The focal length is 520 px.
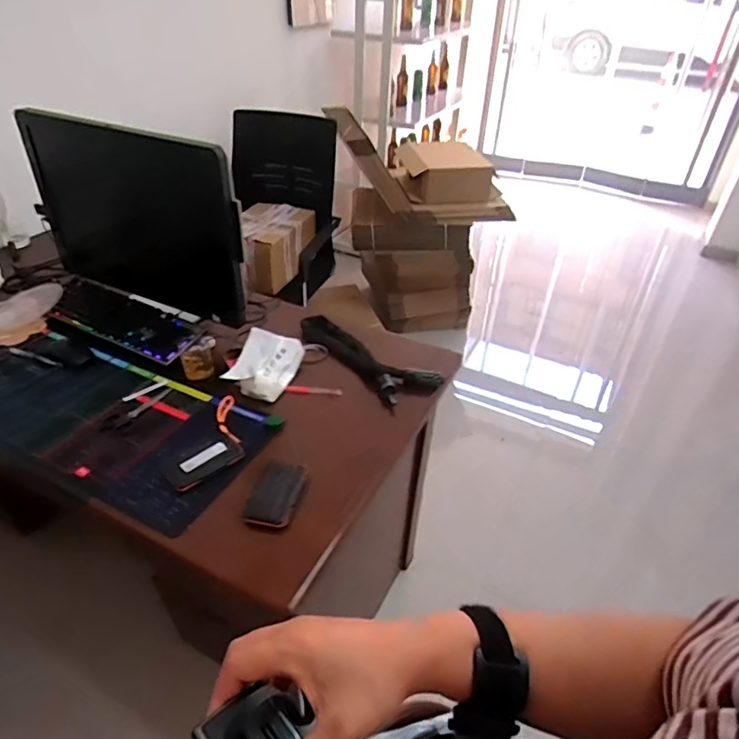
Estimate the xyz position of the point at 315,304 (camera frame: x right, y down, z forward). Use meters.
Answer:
(-0.221, -0.264, 2.118)

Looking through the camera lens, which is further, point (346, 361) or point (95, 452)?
point (346, 361)

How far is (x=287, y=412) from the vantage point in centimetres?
108.0

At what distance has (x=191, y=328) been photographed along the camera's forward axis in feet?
3.90

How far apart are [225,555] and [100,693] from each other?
1.12m

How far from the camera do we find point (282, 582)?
72.7 cm

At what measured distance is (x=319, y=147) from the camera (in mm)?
2028

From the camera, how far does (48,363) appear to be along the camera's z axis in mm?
1125

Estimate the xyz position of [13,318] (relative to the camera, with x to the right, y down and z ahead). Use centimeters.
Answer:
(-83.7, -11.9, 122.7)

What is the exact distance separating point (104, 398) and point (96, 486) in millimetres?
244

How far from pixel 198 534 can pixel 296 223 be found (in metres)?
1.42

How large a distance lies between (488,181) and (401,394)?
1.32 meters

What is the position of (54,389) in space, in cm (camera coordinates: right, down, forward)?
(-64.6, 4.1, 107.0)

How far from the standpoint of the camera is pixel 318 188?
214.2 cm

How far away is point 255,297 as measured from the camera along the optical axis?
1344mm

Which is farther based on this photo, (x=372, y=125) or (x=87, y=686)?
(x=372, y=125)

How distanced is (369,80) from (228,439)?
2274mm

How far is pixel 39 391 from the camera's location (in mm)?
1067

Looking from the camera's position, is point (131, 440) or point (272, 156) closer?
point (131, 440)

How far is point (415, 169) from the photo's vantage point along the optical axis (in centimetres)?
218.5

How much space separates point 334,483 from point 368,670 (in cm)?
76.2

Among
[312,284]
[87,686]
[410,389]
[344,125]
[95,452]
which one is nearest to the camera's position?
[95,452]

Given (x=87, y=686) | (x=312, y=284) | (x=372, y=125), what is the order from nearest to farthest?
(x=87, y=686) → (x=312, y=284) → (x=372, y=125)
